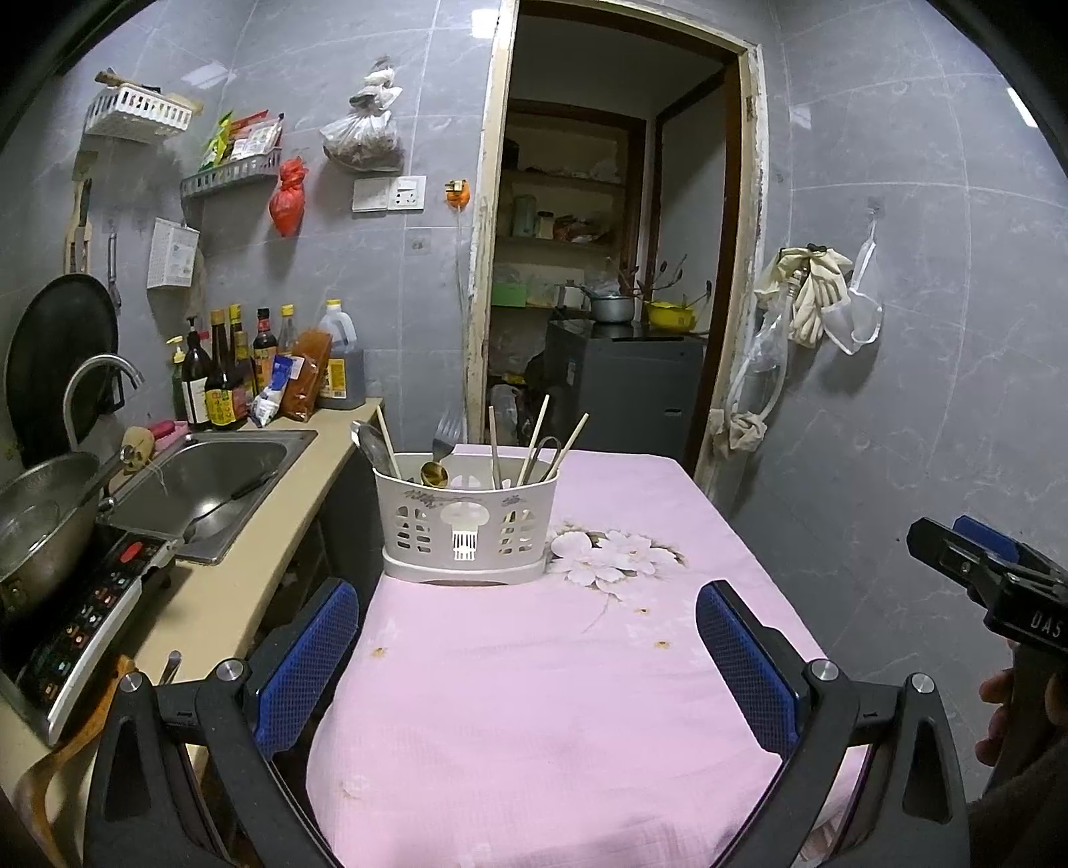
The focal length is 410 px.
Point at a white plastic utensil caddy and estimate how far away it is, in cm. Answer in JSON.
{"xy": [472, 535], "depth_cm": 40.3}
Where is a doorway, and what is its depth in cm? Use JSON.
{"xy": [658, 200], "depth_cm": 170.3}
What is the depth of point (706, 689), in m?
0.31
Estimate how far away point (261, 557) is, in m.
0.41
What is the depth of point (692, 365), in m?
1.43
